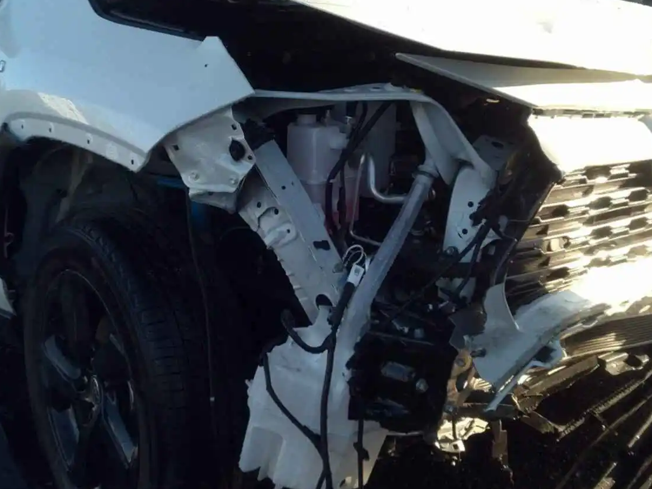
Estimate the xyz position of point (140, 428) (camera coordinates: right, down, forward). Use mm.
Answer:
(-438, 433, 1975)

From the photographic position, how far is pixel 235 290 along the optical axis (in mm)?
2095

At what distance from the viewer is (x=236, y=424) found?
197cm

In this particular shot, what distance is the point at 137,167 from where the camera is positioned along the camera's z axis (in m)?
1.82

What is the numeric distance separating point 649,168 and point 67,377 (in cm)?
160

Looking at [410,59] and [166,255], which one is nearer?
[410,59]

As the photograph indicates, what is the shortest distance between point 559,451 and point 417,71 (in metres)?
1.49

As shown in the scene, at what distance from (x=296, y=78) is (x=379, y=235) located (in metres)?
0.43

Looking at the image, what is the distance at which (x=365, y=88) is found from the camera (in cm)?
176

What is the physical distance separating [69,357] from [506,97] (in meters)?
1.37

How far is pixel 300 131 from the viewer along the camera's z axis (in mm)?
1828

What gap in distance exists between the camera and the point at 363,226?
1.95 m

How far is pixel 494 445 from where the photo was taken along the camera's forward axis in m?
2.07

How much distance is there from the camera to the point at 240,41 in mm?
2057

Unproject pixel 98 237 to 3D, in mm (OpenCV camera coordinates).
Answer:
(-557, -17, 2032)

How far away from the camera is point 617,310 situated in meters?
1.89

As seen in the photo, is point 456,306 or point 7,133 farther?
point 7,133

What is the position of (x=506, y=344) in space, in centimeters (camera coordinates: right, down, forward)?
(37, 20, 172)

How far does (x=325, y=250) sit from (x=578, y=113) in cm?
63

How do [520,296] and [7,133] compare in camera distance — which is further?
[7,133]

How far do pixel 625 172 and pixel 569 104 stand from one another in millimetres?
285
